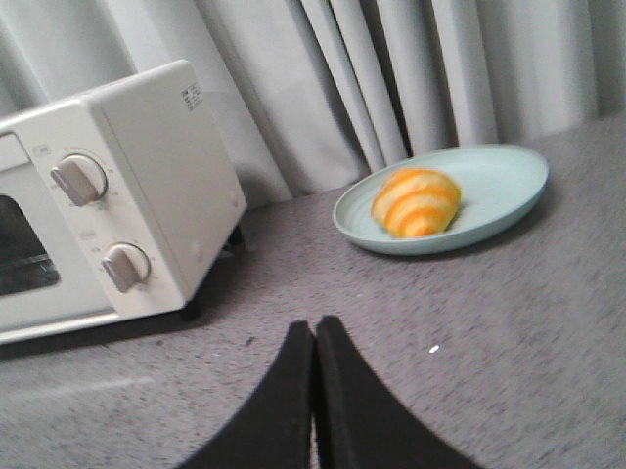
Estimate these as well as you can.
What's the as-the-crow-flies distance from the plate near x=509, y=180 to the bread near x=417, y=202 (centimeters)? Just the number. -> 11.6
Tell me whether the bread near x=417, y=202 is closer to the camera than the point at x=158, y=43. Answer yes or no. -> yes
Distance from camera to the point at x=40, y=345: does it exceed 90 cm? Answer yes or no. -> no
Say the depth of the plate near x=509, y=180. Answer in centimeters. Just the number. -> 47.6
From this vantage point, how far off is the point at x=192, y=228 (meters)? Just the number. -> 0.435
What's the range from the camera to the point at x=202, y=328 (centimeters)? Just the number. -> 41.7
